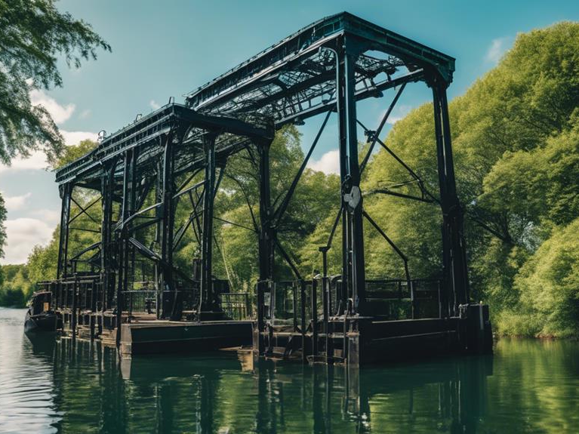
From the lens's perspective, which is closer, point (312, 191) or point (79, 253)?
point (79, 253)

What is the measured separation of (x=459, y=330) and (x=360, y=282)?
16.0 feet

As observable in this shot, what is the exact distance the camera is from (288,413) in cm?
1026

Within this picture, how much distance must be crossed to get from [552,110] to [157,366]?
2459cm

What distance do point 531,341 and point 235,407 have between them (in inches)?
739

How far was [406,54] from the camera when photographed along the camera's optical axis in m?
19.6

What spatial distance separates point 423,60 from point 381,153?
21.1 metres

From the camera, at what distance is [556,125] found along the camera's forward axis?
99.2ft

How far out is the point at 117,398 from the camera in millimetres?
11827

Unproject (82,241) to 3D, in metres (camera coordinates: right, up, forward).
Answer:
(-17.88, -2.15, 47.13)

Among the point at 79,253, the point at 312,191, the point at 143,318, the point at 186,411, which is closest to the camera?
the point at 186,411

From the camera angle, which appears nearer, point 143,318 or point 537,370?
point 537,370

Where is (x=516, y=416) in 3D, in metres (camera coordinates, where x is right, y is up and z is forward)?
(3.93, -3.46, 9.76)

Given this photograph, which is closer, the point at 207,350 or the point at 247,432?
the point at 247,432

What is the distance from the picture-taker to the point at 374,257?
33955mm

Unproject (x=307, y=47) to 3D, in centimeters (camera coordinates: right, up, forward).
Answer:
(60, 568, 1856)

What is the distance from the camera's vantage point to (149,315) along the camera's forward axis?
27.0 metres

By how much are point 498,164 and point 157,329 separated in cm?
1972

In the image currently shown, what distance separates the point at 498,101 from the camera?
106ft

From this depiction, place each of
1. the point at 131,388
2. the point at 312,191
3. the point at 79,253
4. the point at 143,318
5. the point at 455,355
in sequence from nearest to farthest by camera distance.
the point at 131,388, the point at 455,355, the point at 143,318, the point at 79,253, the point at 312,191

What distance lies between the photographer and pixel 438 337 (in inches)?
706

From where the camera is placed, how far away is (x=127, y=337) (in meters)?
19.6

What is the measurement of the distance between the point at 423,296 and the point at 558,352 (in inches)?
204
